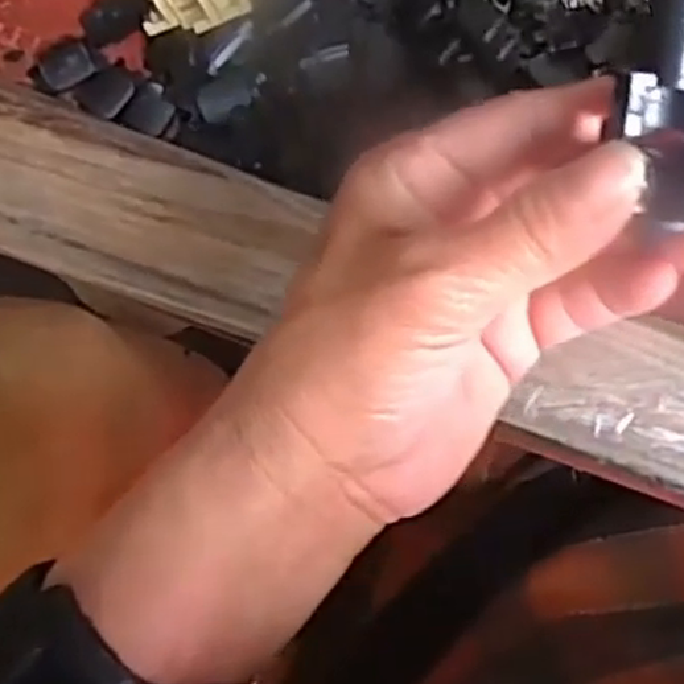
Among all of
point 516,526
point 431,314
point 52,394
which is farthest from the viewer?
point 52,394

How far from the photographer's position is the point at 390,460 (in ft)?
0.712

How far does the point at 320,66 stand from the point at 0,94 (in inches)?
3.79

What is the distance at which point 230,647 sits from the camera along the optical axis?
0.747 feet

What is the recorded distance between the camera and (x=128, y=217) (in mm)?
295

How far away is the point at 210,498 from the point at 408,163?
0.084 m

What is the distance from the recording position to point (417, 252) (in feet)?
0.655

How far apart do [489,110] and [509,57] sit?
7.7 centimetres

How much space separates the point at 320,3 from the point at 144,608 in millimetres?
180

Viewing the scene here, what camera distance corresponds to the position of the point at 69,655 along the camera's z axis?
0.704 feet

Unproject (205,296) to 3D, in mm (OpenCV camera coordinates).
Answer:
(-38, -13, 287)

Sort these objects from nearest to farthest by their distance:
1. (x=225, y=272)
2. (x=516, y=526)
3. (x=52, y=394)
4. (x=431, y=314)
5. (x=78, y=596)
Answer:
(x=431, y=314)
(x=78, y=596)
(x=225, y=272)
(x=516, y=526)
(x=52, y=394)

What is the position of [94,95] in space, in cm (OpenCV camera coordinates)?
(-7.7, -7.7, 31.5)

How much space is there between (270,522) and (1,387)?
8.00 inches

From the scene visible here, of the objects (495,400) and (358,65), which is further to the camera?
(358,65)

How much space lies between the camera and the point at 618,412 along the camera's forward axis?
0.875 feet

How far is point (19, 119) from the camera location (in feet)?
0.993

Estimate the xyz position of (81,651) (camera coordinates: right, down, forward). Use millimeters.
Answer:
(-53, 64, 215)

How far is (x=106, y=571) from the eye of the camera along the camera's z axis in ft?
0.733

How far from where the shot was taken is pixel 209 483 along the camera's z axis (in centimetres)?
21.7

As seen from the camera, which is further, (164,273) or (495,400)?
(164,273)

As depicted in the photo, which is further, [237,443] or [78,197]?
[78,197]

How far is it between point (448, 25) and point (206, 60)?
0.076 meters
